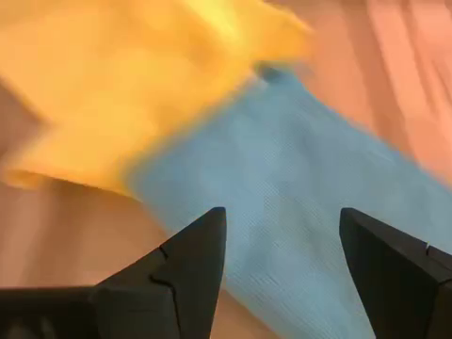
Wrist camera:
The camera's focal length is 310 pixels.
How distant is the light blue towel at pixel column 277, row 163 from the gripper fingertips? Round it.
0.10 metres

